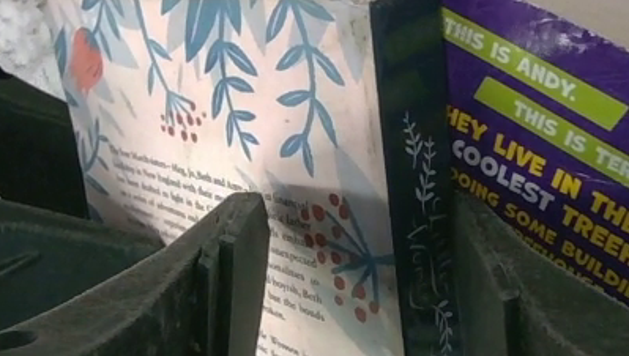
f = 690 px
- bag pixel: Bag not found
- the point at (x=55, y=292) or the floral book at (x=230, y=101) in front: floral book at (x=230, y=101)
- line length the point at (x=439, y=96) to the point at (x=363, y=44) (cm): 2
